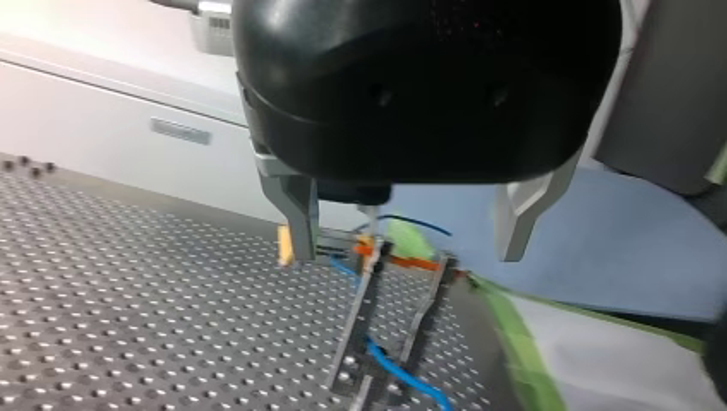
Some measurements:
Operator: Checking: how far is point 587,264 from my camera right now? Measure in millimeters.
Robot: 801
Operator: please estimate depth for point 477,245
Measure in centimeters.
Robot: 79.9
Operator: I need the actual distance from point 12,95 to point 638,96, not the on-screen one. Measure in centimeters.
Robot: 130.0
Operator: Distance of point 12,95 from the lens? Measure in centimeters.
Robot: 103.8
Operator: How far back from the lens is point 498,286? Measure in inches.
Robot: 27.0
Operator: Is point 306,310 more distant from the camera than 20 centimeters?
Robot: yes
